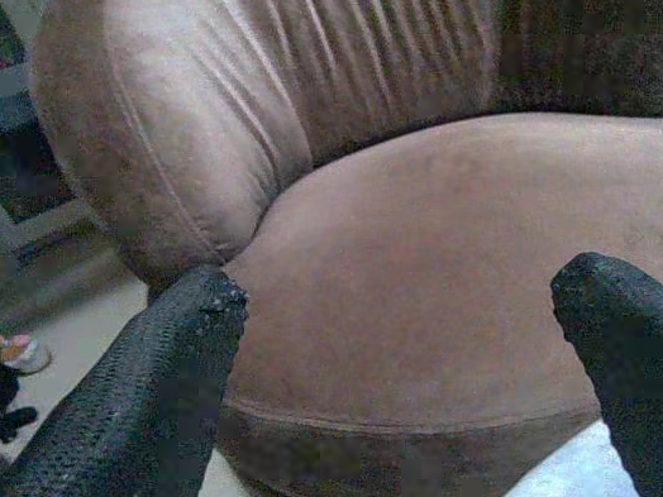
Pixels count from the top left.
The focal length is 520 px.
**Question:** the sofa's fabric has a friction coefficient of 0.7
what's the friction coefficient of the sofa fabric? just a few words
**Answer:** it's 0.7

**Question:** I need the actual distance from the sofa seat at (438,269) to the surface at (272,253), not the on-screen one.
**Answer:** It comes to 19.2 centimetres.

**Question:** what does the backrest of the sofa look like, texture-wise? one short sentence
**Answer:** it has vertical pleats running down it.

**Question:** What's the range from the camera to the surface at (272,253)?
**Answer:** The camera is 56.6 centimetres from the surface at (272,253).

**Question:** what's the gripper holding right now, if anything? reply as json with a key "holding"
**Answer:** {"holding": null}

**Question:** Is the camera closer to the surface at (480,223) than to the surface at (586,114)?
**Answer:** yep

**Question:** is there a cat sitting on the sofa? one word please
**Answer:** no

